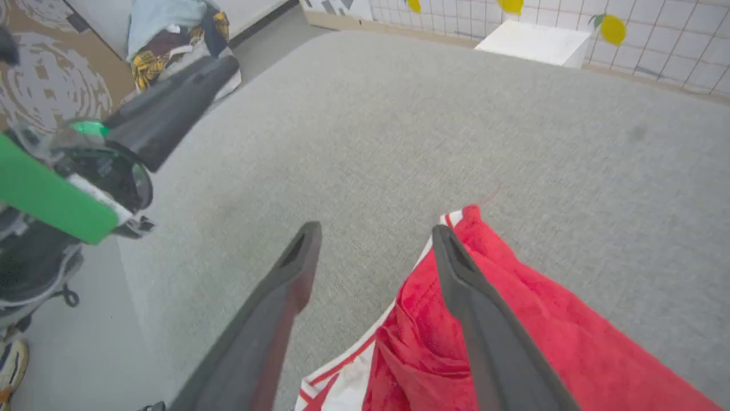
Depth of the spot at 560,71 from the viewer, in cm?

27.4 cm from the camera.

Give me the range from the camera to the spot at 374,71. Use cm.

Somewhere near 35.9 cm.

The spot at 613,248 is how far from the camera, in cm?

16.7 cm.

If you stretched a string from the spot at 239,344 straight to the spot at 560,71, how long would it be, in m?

Around 0.345 m, point to point.

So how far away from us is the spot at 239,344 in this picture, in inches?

That's 2.4 in.

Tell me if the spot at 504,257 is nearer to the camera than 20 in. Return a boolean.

True

